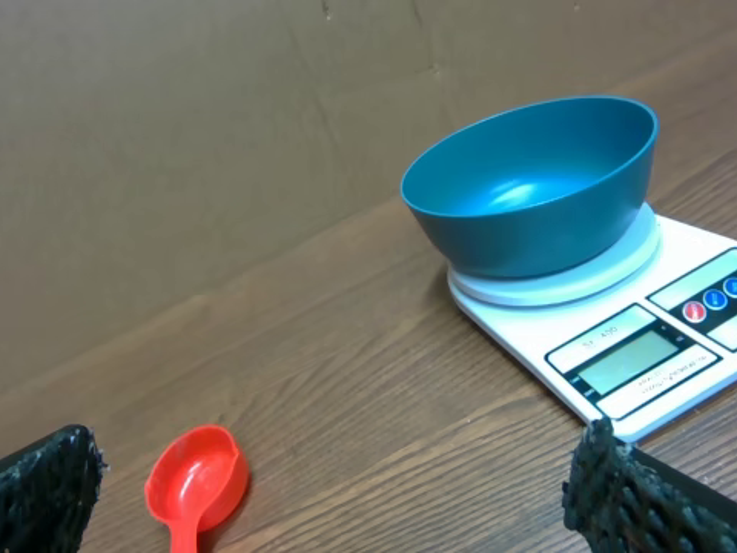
The camera is separated from the white scale by 11.0 in.
The real-world width of the blue bowl is close to 5.4 in.
The 3D distance between the white scale at <639, 329> and the blue bowl at <527, 189> comes to 6.4 in.
The estimated depth of the blue bowl from the camera is 16.0 in.
